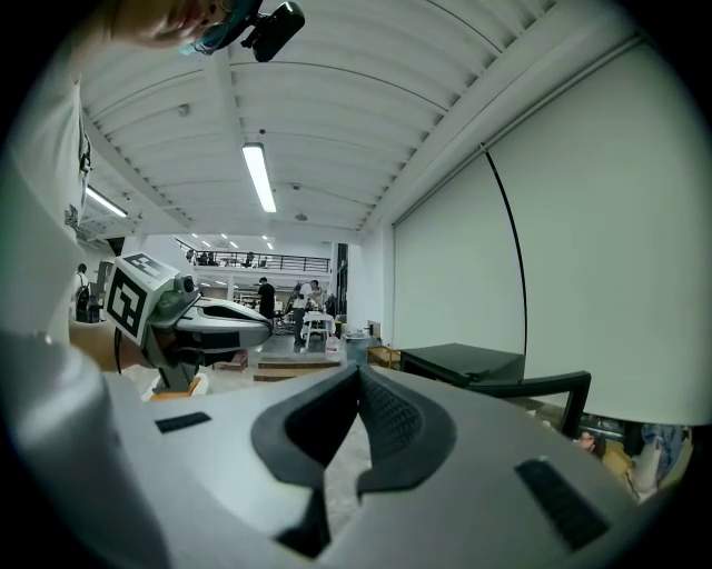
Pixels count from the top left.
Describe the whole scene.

A wide fisheye view looks out over a gripper's dark jaws into a large white room with a ribbed ceiling. A person at the left is holding another grey and black device with a square black-and-white marker on it. Other people are standing in the background below a railed upper level, and a large pale blind or panel covers the right side.

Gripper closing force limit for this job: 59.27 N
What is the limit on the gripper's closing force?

The gripper's closing force is limited to 59.27 N.

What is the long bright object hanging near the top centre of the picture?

A ceiling light

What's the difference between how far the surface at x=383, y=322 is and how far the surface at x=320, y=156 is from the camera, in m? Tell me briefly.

0.8 meters, approximately.

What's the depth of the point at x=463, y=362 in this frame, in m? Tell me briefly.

Estimated at 0.5 meters.

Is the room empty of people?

No, several people are visible.

